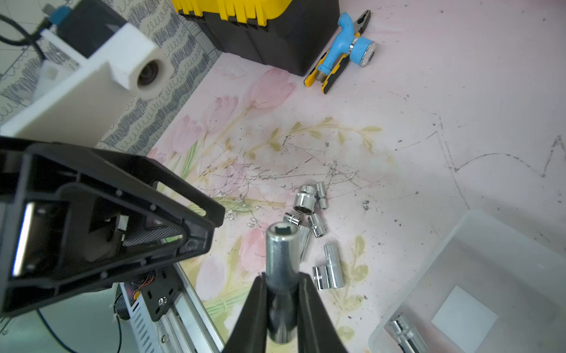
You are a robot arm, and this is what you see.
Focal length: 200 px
Out of pixel (x=51, y=276) and pixel (x=205, y=156), closest to the camera is pixel (x=51, y=276).
Along the camera's viewing axis, pixel (x=145, y=324) is 34.2 cm out.
Pixel (x=512, y=149) has a depth from the camera of 22.9 cm.
The camera sees pixel (x=207, y=14) at a depth of 39.6 cm.
